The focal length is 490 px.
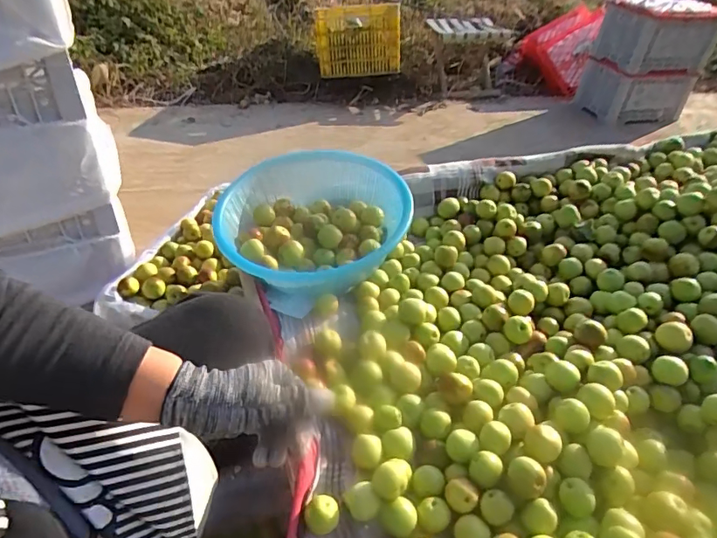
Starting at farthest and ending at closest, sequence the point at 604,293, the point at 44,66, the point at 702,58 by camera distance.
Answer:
the point at 702,58 → the point at 44,66 → the point at 604,293

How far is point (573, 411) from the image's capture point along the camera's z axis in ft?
1.63

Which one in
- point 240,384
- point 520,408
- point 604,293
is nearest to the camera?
point 240,384

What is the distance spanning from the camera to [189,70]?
205.6 centimetres

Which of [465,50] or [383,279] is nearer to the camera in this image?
[383,279]

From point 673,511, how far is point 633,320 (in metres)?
0.24

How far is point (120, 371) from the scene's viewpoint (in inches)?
14.28

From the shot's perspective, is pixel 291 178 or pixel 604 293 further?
pixel 291 178

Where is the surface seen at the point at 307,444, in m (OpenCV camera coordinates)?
(-0.042, 0.144, 0.405)

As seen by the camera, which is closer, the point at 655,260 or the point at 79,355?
the point at 79,355

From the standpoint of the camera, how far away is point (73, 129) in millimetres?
789

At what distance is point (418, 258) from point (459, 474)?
346 mm

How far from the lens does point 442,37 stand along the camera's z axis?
6.551 feet

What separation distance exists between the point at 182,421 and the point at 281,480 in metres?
0.27

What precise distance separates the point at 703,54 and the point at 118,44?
230.0 centimetres

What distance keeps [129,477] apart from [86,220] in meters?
0.64

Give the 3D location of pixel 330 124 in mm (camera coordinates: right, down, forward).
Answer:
(-105, -544, 1857)

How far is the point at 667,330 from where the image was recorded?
0.59 m

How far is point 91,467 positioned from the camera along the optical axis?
0.40 metres

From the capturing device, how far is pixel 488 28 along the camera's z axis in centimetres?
196.3

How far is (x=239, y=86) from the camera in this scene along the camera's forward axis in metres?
1.94

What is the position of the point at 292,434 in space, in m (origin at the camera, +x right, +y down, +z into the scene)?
(-0.055, 0.136, 0.405)

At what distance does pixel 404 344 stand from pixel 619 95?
189.0cm
